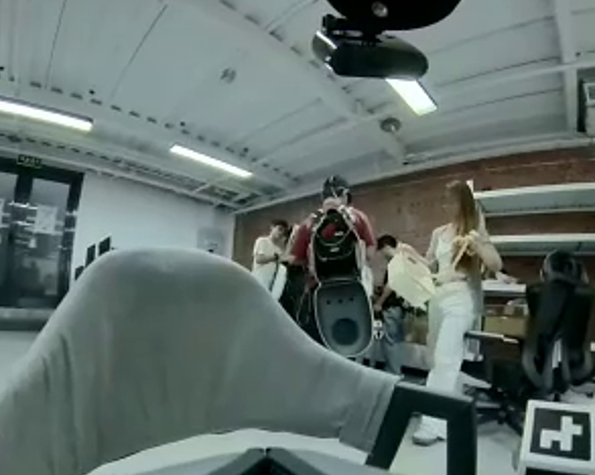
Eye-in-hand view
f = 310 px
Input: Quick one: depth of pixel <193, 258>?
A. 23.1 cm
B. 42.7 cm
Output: B
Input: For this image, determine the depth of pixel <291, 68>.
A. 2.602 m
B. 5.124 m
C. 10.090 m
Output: A
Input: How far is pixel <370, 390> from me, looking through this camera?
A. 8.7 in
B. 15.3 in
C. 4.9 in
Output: B
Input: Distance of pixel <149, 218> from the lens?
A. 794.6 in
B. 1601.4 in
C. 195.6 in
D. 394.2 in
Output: C
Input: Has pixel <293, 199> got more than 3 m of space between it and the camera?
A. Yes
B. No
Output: A
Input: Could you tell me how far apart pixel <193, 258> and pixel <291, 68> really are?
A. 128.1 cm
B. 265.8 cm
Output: B
